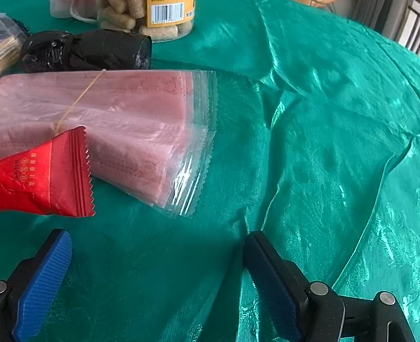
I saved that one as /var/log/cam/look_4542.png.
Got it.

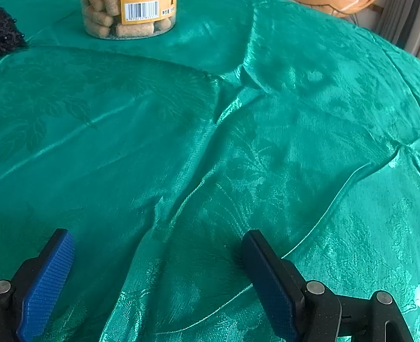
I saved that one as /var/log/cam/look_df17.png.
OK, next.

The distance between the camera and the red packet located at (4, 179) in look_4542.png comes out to 8.4 centimetres.
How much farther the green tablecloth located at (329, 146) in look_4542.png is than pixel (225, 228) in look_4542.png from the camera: 4.8 centimetres.
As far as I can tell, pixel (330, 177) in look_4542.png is 15.4 centimetres from the camera.
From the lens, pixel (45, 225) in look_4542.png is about 10.6 centimetres away.
